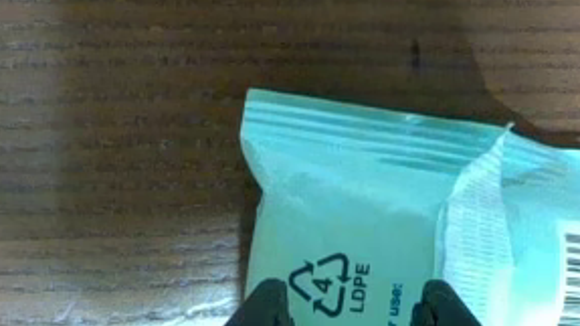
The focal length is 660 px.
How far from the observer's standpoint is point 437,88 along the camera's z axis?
0.380 ft

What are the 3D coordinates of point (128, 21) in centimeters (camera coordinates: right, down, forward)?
(-2.7, -2.4, 10.9)

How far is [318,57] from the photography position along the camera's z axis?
0.371 ft

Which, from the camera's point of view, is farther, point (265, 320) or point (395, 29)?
point (395, 29)

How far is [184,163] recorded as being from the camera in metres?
0.116

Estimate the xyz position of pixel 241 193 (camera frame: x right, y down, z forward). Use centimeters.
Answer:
(-0.8, 0.5, 11.8)

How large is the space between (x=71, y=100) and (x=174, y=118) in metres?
0.017

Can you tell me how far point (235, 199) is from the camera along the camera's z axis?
118 mm

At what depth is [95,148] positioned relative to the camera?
4.48 inches

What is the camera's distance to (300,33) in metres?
0.112

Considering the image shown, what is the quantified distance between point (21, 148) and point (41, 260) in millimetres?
19

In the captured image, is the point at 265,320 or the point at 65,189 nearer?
the point at 265,320

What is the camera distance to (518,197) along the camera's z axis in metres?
0.110

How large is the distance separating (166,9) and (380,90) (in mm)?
39

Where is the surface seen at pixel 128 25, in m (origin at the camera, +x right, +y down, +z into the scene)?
(-0.027, -0.023, 0.109)

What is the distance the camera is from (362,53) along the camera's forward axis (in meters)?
0.113

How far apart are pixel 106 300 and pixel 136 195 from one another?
19 mm

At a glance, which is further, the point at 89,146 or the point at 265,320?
the point at 89,146

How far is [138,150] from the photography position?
114mm

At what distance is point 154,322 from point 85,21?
0.054 metres
